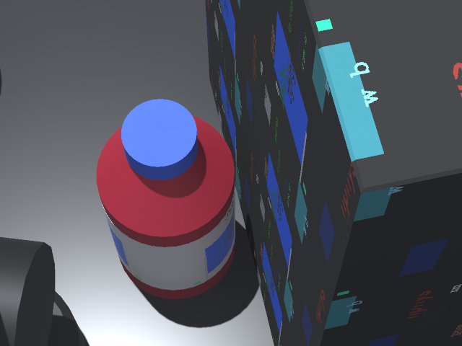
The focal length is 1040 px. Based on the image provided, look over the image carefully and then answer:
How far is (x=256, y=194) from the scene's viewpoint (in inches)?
17.34

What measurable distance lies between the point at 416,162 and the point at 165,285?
0.283 metres

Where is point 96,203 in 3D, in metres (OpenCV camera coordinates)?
(-0.069, 0.016, 0.535)

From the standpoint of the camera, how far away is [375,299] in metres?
0.303

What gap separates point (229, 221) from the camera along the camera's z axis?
46.8 centimetres

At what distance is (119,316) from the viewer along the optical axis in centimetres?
51.1

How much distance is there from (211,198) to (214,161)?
0.051ft

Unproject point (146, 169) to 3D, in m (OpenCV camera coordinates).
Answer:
(-0.033, -0.002, 0.410)

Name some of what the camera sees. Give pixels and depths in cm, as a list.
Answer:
- bottle (169,200): 42.5 cm

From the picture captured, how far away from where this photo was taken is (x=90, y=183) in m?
0.540

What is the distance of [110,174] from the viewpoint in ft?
1.430

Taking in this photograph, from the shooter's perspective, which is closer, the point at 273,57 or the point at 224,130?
the point at 273,57

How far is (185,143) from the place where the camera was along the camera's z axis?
1.344ft

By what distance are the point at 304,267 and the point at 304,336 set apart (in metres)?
0.046

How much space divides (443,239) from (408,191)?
4.2 cm

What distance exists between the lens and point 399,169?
22.5 cm

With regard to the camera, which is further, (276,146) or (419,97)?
(276,146)

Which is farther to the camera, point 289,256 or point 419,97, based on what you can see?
point 289,256
